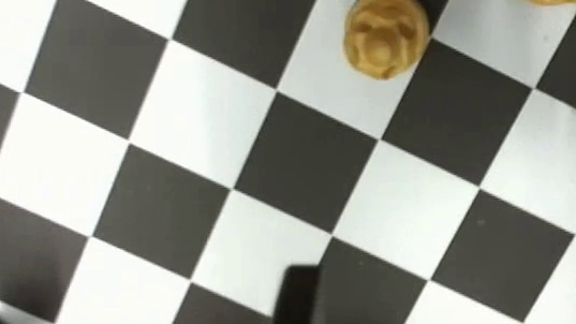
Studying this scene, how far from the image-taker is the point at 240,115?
11.01 inches

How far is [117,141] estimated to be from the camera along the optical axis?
11.34 inches

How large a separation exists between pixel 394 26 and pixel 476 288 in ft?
0.37

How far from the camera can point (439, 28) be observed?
263 millimetres

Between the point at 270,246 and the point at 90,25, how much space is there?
9.7 cm

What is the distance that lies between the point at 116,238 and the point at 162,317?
0.03 meters

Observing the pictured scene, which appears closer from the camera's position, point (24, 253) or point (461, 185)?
point (461, 185)

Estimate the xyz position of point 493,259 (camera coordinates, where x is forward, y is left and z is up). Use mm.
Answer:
(279, -75, -35)

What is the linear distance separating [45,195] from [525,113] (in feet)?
0.57

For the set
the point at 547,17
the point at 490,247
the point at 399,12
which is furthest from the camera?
the point at 490,247

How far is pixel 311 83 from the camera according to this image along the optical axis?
273 mm

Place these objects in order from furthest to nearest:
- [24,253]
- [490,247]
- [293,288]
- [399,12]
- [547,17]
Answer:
[24,253] → [490,247] → [547,17] → [399,12] → [293,288]

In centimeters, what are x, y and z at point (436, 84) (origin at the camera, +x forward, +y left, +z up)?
(26.7, -5.1, 2.7)

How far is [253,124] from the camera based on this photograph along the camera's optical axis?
0.918 feet

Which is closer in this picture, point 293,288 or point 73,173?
point 293,288

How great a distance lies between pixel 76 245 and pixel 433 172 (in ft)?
0.43

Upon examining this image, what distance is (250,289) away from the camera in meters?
0.29

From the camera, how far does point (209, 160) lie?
0.28 meters

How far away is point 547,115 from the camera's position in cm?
26.4

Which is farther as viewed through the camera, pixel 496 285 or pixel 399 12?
pixel 496 285

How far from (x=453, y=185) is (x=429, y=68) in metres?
0.04

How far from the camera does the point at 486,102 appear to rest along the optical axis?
0.27 metres

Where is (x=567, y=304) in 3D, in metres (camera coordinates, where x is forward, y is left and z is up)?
(0.279, -0.104, -0.053)
